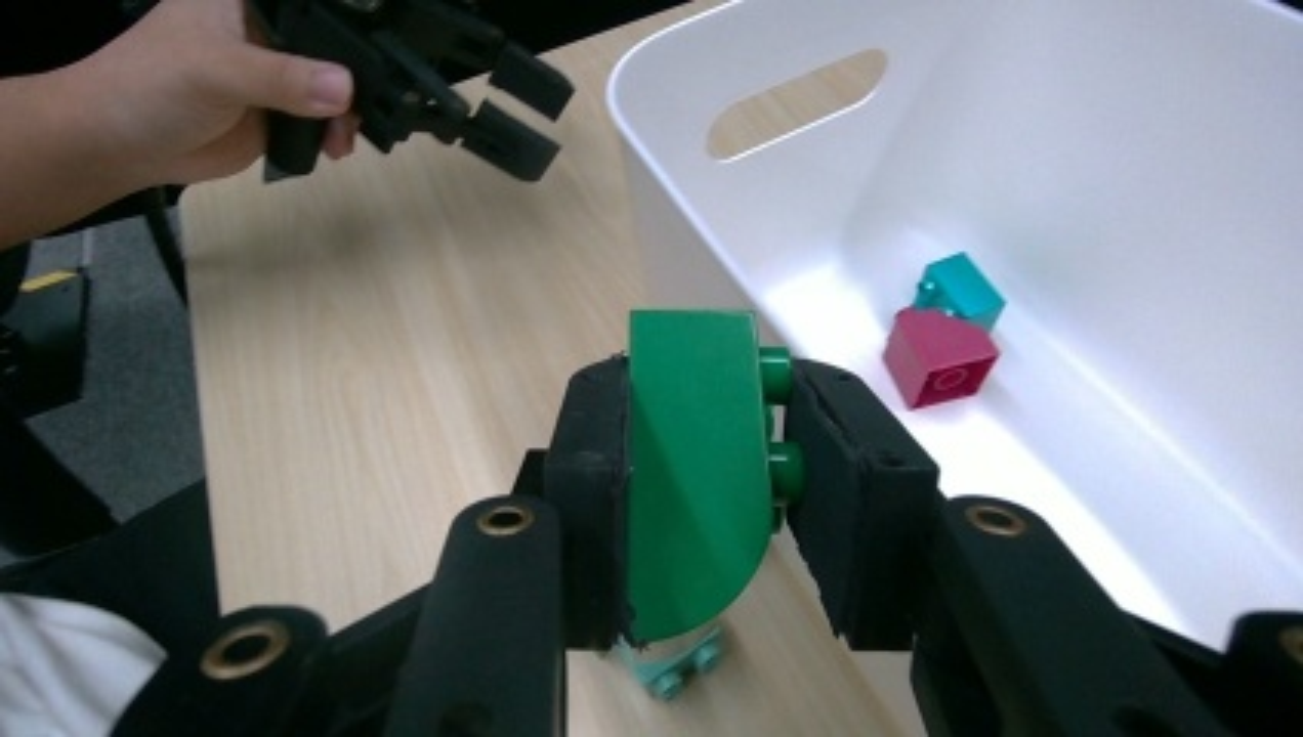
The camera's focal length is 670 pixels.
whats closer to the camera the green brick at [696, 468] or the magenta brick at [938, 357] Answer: green brick
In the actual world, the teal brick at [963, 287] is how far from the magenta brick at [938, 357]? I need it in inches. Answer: 1.5
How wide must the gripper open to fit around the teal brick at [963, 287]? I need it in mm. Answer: 34
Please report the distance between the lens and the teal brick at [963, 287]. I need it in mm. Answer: 280
